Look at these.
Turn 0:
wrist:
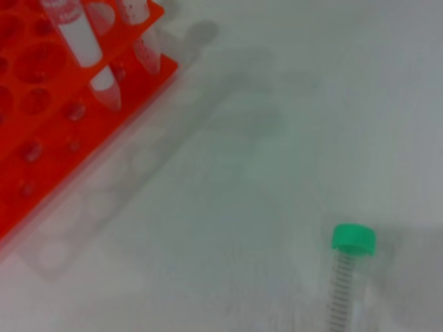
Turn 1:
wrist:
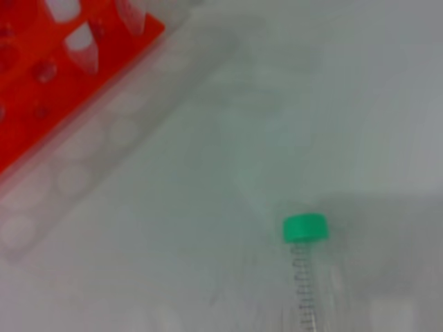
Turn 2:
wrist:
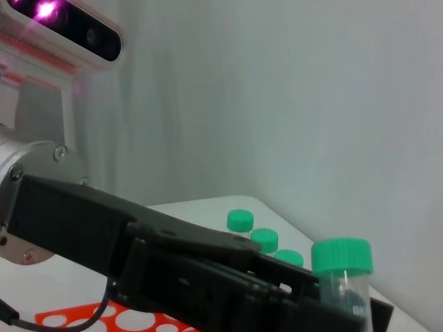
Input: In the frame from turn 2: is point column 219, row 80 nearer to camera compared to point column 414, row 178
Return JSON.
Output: {"result": false}
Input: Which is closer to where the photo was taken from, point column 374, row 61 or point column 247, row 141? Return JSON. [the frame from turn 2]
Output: {"result": "point column 374, row 61"}
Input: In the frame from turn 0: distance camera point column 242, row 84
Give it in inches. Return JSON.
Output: {"result_in": 12.6}
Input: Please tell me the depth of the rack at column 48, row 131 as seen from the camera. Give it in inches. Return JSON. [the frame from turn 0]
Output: {"result_in": 11.5}
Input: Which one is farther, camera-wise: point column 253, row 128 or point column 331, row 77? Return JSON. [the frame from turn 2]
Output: {"result": "point column 253, row 128"}
